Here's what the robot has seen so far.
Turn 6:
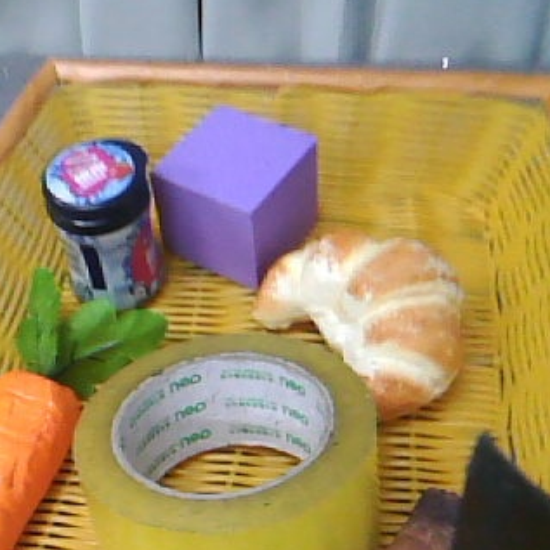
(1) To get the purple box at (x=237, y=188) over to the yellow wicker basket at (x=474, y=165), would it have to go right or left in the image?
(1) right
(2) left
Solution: 1
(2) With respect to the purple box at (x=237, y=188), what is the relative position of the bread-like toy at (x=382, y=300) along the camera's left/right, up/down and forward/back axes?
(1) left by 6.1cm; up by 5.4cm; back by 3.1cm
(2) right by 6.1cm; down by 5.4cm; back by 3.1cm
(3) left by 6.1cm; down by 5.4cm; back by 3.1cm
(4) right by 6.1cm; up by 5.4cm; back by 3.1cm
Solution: 2
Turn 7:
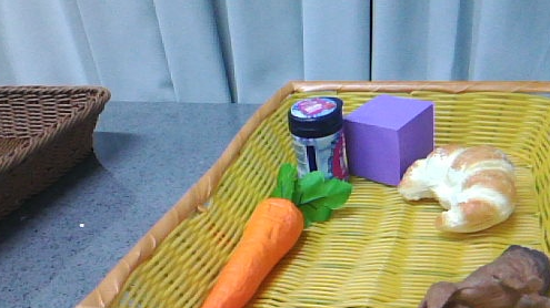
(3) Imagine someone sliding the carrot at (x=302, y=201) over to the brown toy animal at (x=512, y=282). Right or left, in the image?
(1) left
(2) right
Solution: 2
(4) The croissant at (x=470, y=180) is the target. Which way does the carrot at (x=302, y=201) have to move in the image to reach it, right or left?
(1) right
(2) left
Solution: 1
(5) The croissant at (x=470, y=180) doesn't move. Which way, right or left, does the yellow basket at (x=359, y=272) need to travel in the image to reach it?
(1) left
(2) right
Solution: 2
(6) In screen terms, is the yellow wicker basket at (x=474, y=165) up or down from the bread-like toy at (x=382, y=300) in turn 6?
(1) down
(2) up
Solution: 2
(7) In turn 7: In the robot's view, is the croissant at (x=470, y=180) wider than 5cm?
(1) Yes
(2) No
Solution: 1
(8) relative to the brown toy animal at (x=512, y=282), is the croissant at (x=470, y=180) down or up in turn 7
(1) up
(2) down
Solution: 1
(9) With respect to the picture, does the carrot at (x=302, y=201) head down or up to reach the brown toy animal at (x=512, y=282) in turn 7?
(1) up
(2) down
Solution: 2
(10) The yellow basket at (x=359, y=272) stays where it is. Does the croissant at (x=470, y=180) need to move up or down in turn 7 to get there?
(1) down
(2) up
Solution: 1
